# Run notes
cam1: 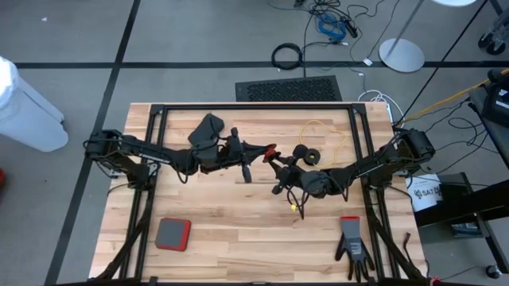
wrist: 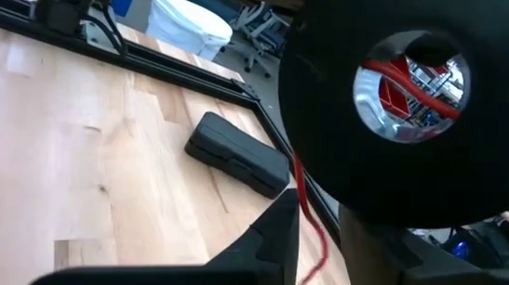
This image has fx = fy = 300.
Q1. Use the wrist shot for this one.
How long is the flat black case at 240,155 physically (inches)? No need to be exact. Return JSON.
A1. {"estimate_in": 6}

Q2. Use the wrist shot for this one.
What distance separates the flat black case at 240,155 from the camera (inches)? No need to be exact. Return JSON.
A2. {"estimate_in": 17}

